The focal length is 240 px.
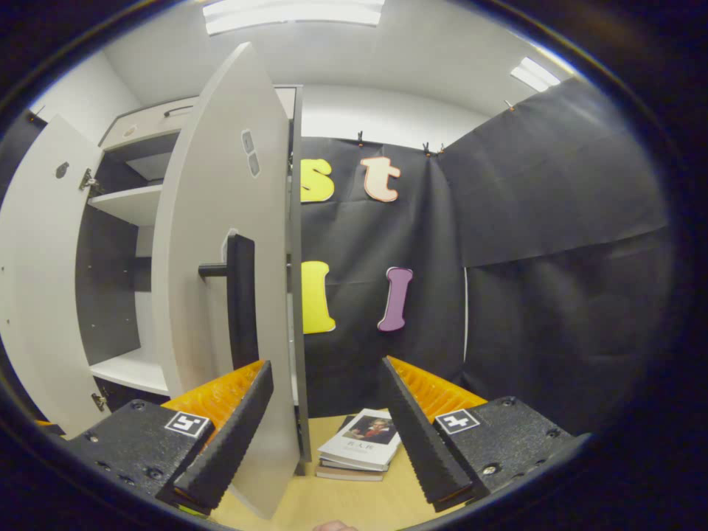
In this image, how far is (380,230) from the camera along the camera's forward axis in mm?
954

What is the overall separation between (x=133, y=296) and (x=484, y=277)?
1283mm

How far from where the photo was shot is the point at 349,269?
90.2 cm

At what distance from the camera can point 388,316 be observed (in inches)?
36.27

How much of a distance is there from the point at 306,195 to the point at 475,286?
2.738 feet

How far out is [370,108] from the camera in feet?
3.641

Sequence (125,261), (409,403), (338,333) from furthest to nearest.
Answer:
(338,333) > (125,261) > (409,403)

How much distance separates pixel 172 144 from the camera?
0.356 m

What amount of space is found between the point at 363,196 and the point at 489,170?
0.580 metres

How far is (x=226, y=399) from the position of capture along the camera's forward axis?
0.085 m

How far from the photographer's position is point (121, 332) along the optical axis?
0.380 meters

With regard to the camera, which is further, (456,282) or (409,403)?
(456,282)

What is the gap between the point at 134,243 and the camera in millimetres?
471

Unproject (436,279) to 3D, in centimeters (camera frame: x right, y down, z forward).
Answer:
(35.9, 6.4, 97.1)

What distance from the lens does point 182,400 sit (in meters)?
0.072

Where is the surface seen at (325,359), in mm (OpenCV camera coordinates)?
(-100, 413, 844)

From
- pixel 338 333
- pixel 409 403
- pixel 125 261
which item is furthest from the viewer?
pixel 338 333

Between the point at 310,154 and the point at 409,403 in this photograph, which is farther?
the point at 310,154

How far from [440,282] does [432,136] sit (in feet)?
3.145

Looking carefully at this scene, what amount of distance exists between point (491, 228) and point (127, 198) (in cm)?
116.7

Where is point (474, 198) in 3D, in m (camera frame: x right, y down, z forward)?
(0.543, -0.330, 0.912)

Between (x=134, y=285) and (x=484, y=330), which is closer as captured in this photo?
(x=134, y=285)

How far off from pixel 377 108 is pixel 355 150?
481 millimetres
